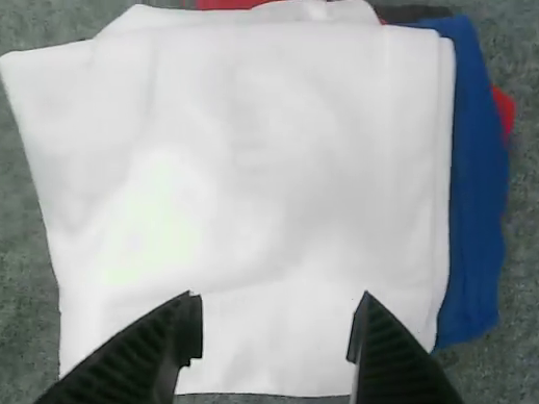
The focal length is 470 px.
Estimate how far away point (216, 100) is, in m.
0.184
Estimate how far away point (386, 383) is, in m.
0.095
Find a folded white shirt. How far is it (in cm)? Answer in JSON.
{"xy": [245, 156], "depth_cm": 18.7}
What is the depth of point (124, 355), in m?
0.104
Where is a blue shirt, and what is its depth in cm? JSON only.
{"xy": [476, 207], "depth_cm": 19.0}
